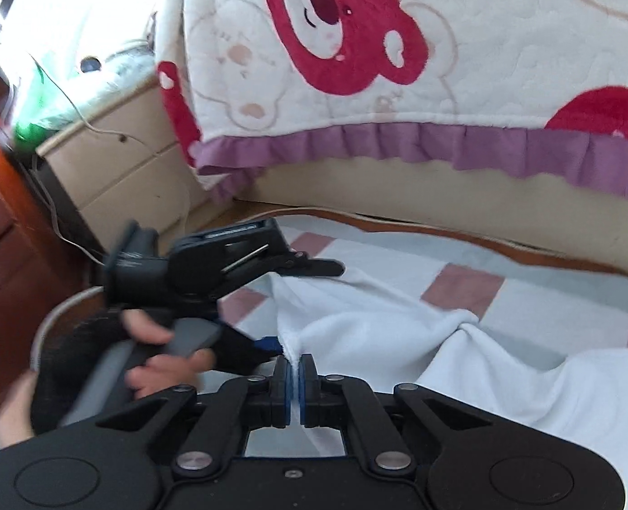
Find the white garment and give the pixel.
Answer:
(370, 322)

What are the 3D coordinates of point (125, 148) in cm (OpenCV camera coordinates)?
(-39.7, -24.0, 62.9)

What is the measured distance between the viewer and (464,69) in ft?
0.785

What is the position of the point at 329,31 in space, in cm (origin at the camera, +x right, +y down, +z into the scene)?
(2.0, -24.2, 31.1)

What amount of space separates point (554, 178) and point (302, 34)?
0.302 m

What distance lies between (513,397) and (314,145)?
1.244 ft

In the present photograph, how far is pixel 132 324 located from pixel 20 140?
2.116 feet

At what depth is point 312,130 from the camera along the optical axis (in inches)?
16.96

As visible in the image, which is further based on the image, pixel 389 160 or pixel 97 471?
pixel 389 160

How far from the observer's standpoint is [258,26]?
1.221 feet

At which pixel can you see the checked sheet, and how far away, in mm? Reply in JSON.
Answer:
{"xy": [470, 286], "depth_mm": 292}

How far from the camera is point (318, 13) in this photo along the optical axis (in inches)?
11.93

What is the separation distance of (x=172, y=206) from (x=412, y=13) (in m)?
0.638

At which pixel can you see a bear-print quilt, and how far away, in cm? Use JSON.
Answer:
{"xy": [434, 64], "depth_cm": 25.7}

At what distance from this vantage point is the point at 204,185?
0.689 meters

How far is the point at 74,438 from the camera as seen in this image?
51mm

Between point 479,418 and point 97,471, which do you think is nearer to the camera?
point 97,471

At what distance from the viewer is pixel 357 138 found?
38.6 cm

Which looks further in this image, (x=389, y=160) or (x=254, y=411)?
(x=389, y=160)

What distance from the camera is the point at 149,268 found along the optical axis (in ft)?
0.773
